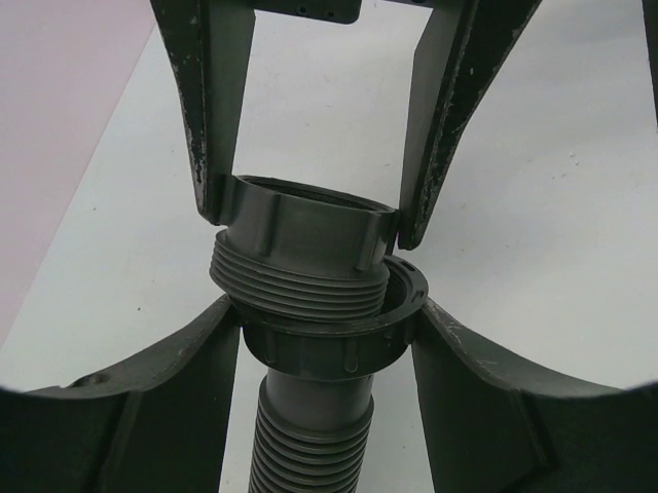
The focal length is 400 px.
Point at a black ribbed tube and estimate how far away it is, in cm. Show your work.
Location: (314, 454)
Endpoints: (256, 431), (366, 438)
Span in pixels = √((366 − 256)² + (438 − 431)²) = 110 px
Actual span ≈ 4.0 cm
Distance from the camera = focal length × actual span ÷ span in pixels = 400 × 4.0 ÷ 110 = 14.5 cm
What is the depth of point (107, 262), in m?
0.482
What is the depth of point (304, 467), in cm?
13.8
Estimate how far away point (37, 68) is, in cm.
54.3
